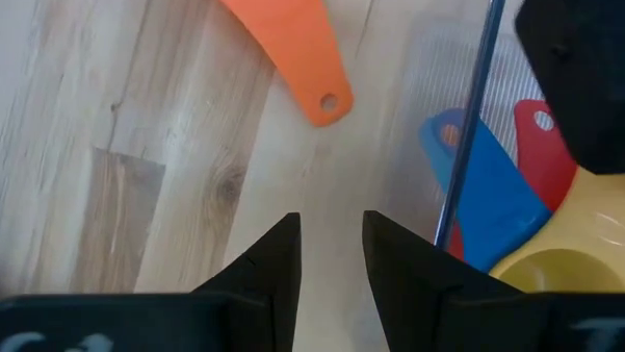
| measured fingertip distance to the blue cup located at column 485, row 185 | 8 centimeters |
